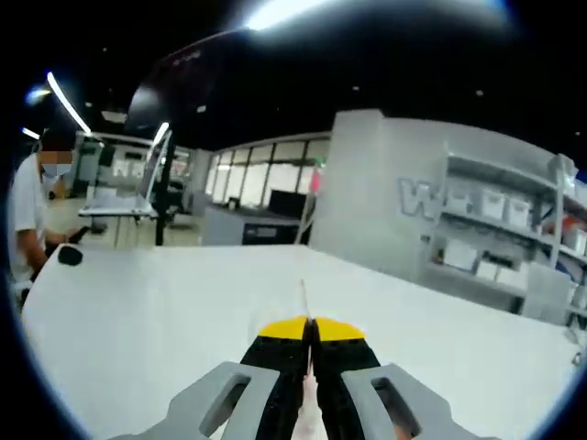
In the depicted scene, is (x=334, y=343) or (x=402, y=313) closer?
(x=334, y=343)

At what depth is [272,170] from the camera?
4.295 meters

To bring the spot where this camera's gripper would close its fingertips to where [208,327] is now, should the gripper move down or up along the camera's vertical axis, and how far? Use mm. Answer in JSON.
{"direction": "down", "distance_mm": 113}

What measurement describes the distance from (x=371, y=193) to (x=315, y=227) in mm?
964

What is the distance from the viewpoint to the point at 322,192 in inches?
111.73

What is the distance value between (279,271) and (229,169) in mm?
5349

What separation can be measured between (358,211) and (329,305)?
2.253 meters

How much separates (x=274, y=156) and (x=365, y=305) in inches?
170.33

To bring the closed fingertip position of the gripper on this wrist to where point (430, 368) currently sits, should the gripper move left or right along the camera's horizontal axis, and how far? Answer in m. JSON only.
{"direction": "right", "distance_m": 0.218}

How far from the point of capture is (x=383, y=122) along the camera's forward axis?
2.356m

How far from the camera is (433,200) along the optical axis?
6.742 ft

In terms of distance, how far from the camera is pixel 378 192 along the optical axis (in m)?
2.429

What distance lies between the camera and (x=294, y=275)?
62.6 cm

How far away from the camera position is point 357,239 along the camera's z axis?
256.9cm

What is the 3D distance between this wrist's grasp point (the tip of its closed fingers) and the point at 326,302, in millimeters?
382

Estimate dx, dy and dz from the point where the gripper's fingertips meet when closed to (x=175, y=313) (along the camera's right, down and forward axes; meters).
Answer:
(-0.246, 0.099, 0.140)

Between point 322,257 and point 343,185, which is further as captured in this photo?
point 343,185

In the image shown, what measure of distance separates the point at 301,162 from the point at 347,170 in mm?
1497

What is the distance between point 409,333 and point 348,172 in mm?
2522

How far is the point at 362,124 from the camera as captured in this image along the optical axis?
2.488 m

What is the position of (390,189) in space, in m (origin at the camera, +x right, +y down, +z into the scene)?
(1.109, -0.514, 2.350)

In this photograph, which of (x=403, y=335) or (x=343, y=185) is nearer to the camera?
(x=403, y=335)

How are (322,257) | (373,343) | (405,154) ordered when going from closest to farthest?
1. (373,343)
2. (322,257)
3. (405,154)

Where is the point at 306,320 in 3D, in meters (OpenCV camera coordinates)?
(0.001, 0.054, 0.105)

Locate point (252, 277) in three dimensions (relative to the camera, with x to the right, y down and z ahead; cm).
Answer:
(-15.2, 14.1, 53.3)

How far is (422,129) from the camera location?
6.769 ft

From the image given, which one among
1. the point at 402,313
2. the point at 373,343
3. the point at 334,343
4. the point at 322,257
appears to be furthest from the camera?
the point at 322,257
